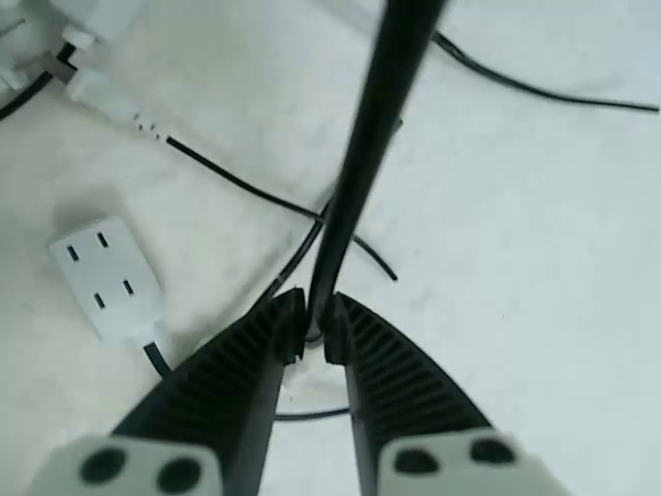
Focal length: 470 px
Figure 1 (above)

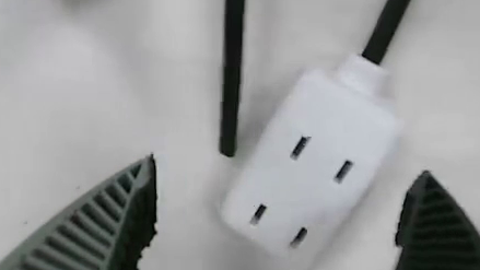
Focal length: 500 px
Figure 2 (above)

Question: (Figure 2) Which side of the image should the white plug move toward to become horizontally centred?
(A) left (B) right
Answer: A

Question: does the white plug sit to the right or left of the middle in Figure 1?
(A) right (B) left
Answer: B

